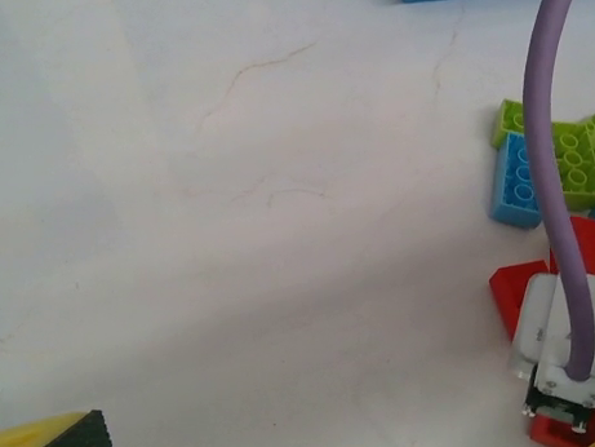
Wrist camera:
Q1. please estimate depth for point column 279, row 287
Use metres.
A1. 0.317 metres

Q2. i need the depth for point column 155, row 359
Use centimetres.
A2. 29.5 centimetres

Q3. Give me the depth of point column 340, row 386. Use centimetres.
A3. 28.6 centimetres

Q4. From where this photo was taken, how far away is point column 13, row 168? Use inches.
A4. 14.2 inches

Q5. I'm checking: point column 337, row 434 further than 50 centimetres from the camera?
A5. no

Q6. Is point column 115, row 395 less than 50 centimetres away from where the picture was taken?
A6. yes

